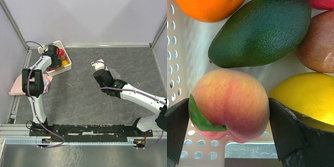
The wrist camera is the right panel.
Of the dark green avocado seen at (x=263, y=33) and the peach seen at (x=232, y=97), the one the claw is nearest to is the peach.
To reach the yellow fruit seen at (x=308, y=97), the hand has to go right.
